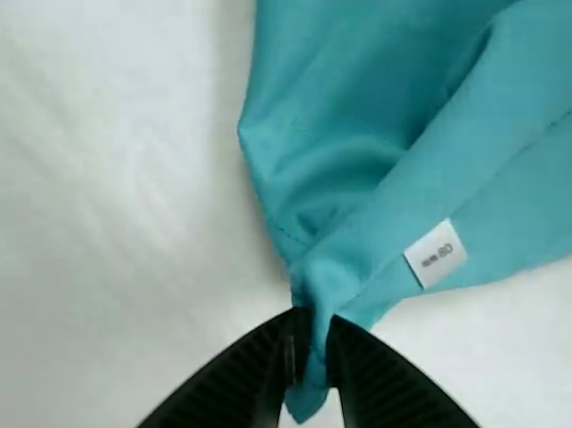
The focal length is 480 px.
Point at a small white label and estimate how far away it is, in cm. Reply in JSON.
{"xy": [438, 252], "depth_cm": 14.8}
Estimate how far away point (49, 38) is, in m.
0.14
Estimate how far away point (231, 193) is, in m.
0.15
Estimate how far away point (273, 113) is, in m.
0.14
